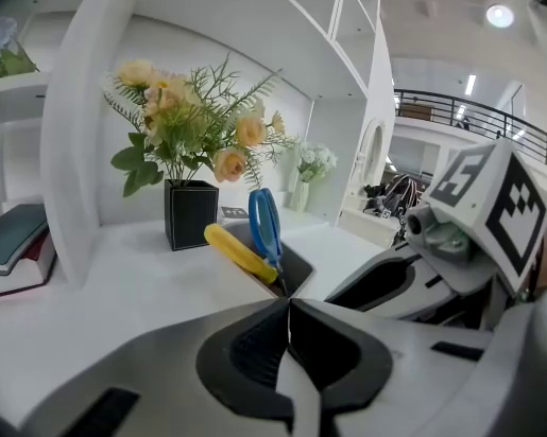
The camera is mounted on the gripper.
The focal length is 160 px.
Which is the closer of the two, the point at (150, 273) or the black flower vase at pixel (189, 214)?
point at (150, 273)

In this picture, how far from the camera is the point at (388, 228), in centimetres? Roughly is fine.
89

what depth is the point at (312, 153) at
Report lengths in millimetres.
511

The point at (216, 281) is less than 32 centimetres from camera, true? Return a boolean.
true

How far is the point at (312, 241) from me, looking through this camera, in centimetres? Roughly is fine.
45

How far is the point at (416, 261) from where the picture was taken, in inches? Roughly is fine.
4

